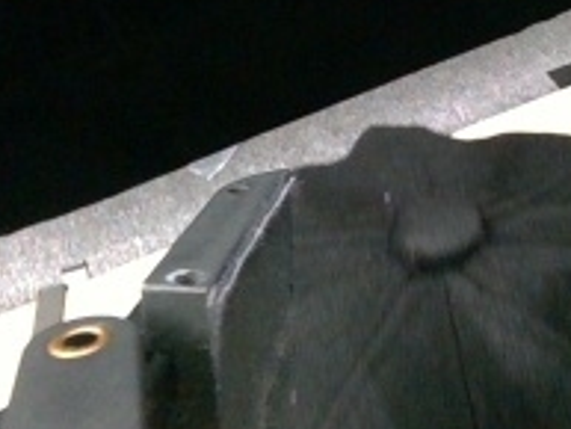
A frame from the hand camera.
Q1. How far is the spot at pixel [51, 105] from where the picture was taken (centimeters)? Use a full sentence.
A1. Along the camera's viewing axis, the spot at pixel [51, 105] is 108.7 cm out.

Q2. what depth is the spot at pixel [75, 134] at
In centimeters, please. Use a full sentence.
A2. In camera coordinates, the spot at pixel [75, 134] has a depth of 114.0 cm.

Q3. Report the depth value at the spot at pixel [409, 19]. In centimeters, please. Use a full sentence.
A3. The range from the camera to the spot at pixel [409, 19] is 115.9 cm.

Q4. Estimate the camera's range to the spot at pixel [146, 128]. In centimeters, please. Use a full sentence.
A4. The spot at pixel [146, 128] sits 117.3 cm from the camera.

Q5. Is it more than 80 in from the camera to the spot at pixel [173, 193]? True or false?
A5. False

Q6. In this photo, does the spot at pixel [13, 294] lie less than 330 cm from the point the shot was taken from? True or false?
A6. True

